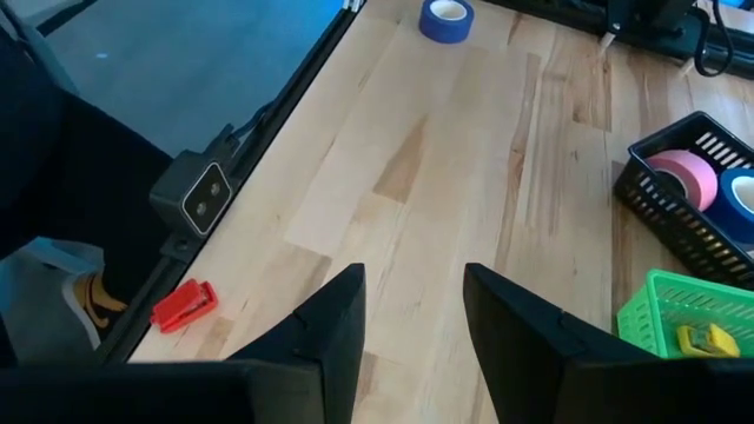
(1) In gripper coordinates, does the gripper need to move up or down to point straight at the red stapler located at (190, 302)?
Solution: Down.
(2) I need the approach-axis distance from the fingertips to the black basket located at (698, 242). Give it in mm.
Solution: 185 millimeters.
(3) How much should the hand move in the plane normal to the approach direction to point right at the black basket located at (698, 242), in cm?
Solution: Right: 24.5 centimeters and down: 7.5 centimeters.
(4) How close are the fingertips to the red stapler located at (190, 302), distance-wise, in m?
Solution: 0.197 meters.
